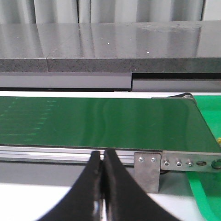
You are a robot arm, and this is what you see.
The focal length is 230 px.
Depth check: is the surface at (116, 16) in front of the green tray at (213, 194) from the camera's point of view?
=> No.
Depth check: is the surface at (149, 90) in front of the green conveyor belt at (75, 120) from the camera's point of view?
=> No.
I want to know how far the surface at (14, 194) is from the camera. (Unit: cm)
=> About 32.3 cm.
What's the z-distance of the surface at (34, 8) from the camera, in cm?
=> About 108.4 cm.
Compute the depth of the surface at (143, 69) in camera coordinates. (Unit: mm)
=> About 574 mm.
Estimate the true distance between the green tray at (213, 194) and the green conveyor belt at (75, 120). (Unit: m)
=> About 0.222 m.
